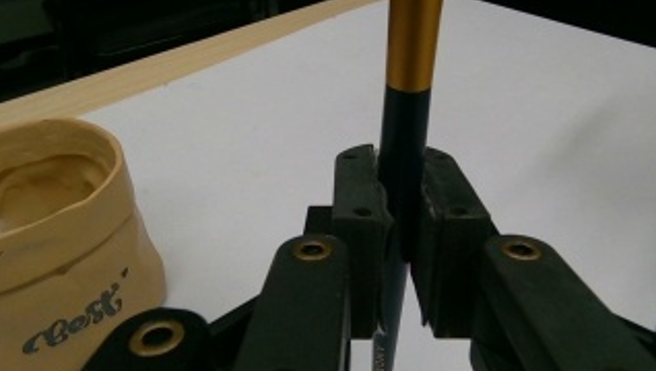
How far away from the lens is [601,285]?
214 mm

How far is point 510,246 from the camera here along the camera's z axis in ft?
0.242

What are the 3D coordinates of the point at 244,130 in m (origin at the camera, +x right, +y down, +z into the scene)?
(-0.058, -0.038, 0.319)

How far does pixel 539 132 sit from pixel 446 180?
0.873 ft

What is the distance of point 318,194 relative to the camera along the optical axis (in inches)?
10.55

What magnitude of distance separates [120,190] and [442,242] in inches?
5.03

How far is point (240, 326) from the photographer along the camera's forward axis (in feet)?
0.238

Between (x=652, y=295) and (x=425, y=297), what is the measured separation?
191 millimetres

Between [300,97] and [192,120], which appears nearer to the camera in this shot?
[192,120]

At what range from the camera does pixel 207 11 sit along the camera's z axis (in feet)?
3.683

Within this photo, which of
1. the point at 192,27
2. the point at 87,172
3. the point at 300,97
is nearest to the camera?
the point at 87,172

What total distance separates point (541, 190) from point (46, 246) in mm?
254

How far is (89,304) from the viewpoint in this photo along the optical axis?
0.166 metres

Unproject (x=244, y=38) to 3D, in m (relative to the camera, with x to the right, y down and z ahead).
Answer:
(-0.091, -0.163, 0.501)

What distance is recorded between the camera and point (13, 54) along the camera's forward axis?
1.756 m

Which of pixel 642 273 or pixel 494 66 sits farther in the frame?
pixel 494 66

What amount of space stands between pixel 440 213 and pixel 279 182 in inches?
7.93

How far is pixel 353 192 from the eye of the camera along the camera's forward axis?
0.287 feet

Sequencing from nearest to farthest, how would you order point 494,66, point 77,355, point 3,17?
point 77,355, point 494,66, point 3,17

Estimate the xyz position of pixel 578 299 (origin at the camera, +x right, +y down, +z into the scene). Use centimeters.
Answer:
(3.5, 1.6, 6.0)

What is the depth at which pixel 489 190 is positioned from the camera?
0.270 metres

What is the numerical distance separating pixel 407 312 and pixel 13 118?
1.140ft
